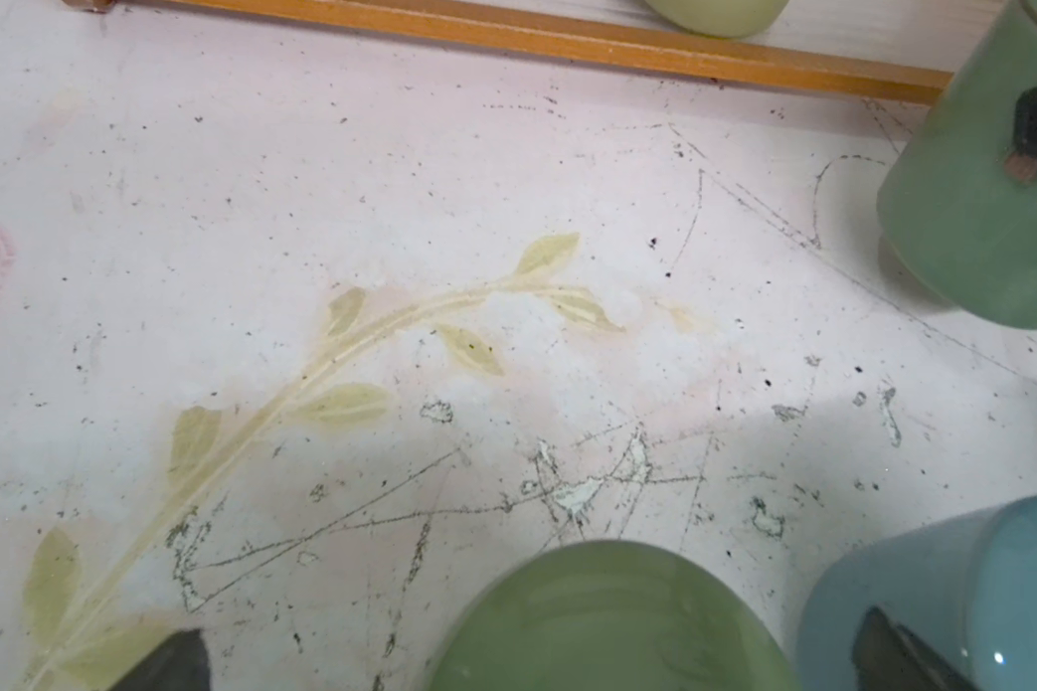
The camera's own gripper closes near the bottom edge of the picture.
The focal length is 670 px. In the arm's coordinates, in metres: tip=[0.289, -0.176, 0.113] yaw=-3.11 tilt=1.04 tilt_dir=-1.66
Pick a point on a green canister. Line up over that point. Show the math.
Green canister: pixel (587, 670)
Going straight down, the gripper lands at: (516, 678)
Gap right in the image ≈ 0.012 m
Gap up in the image ≈ 0.001 m
Image right, in the arm's axes = (cos(yaw), sin(yaw)) = (cos(-3.11), sin(-3.11)) = (-1.000, -0.032)
Image up, in the arm's axes = (-sin(yaw), cos(yaw)) = (0.032, -1.000)
Move = gap right × image right + gap up × image up = 0.012 × (-1.000, -0.032) + 0.001 × (0.032, -1.000) = (-0.012, -0.001) m
Goal = tip + move = (0.289, -0.176) + (-0.012, -0.001) = (0.277, -0.177) m
Length of the move = √((-0.012)² + (-0.001)²) = 0.012 m
Lined up before moving (within 0.02 m)? 0.012 < 0.02, so yes
